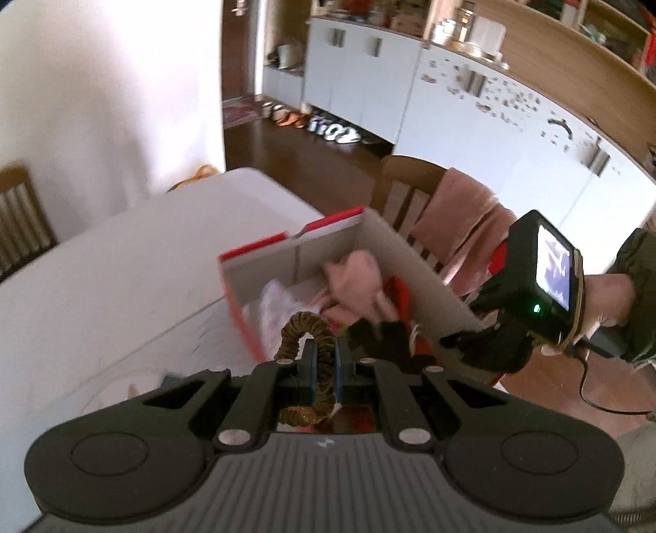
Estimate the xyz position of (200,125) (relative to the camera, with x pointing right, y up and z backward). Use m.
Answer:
(-0.543, 0.646, -1.151)

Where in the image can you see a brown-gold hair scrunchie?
(306,328)

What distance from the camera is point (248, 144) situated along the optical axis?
7.232 feet

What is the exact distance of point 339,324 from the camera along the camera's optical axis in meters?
0.333

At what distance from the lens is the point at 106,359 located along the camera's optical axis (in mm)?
322

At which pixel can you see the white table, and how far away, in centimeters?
[123, 263], 42.3 centimeters

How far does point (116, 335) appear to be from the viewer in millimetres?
346

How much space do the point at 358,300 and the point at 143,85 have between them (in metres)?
1.132

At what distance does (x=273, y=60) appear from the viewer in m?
2.397

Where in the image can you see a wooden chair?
(406, 193)

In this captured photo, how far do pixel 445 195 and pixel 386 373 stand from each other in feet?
2.202

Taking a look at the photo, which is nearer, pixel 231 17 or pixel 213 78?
pixel 213 78

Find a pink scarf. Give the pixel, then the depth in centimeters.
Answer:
(463,222), 64.5 centimeters

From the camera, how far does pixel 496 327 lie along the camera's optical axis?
0.849ft

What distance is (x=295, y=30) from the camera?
2.083 meters

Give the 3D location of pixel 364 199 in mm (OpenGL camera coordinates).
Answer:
(249, 464, -1885)

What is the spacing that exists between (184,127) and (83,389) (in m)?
1.152

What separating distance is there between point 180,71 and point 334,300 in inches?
44.74

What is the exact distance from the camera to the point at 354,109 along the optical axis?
2.084 meters

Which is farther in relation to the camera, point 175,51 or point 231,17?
point 231,17

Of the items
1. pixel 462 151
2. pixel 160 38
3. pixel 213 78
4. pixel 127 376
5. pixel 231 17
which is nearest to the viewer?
pixel 127 376
